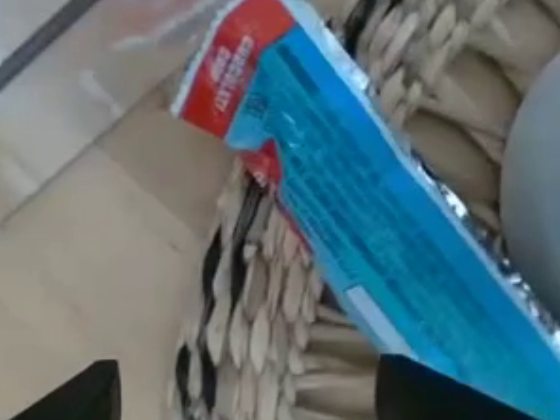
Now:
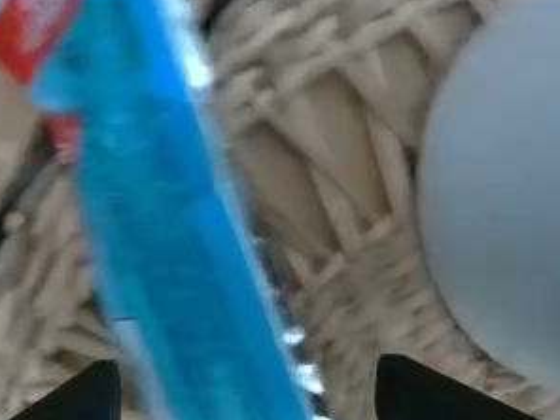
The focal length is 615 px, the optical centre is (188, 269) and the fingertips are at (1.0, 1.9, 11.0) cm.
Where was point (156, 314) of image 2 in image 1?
[378, 273]
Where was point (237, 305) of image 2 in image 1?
[443, 245]
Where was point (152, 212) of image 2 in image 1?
[354, 195]
